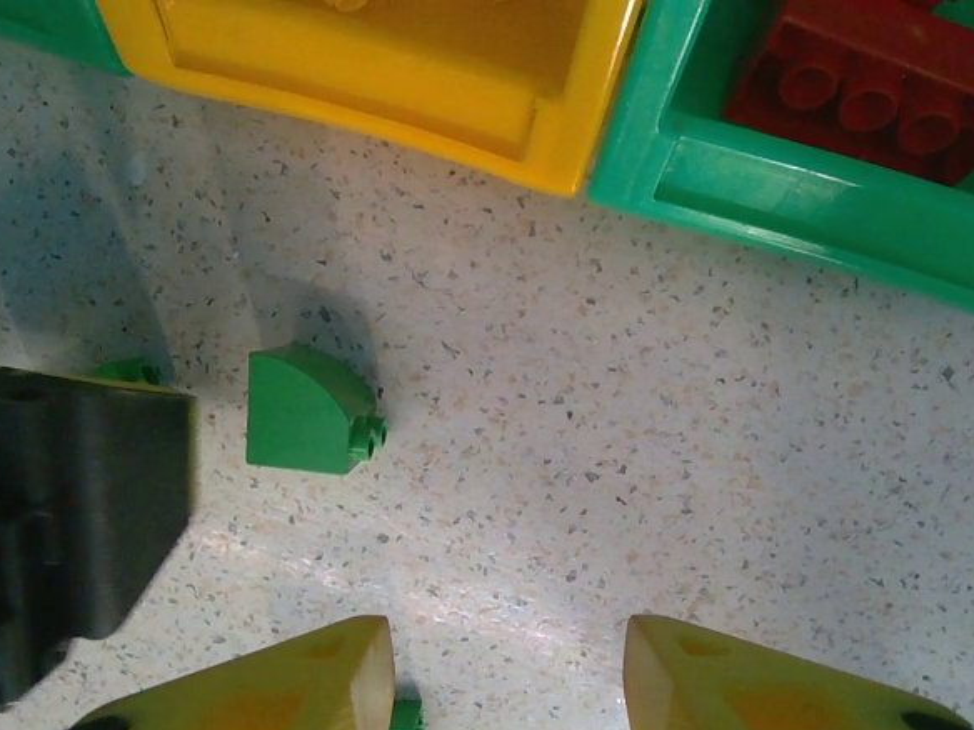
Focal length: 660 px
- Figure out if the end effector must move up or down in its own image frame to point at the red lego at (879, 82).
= up
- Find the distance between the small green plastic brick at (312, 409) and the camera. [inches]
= 6.9
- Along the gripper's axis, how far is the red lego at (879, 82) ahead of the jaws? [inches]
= 4.0
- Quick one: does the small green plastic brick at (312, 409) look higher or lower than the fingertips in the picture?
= higher
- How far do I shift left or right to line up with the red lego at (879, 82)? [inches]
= 3.5 right
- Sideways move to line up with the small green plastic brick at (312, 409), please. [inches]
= 2.0 left
